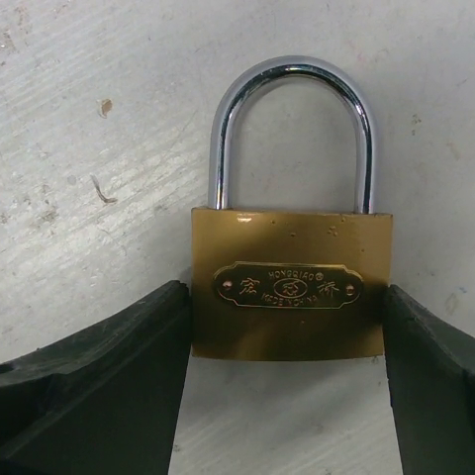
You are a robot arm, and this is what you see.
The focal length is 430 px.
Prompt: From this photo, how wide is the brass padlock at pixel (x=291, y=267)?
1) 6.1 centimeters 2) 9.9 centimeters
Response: 1) 6.1 centimeters

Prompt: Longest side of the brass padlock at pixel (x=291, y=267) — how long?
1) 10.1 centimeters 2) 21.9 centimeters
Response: 1) 10.1 centimeters

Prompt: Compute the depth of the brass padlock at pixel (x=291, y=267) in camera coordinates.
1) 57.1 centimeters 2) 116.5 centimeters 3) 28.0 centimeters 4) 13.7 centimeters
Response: 4) 13.7 centimeters

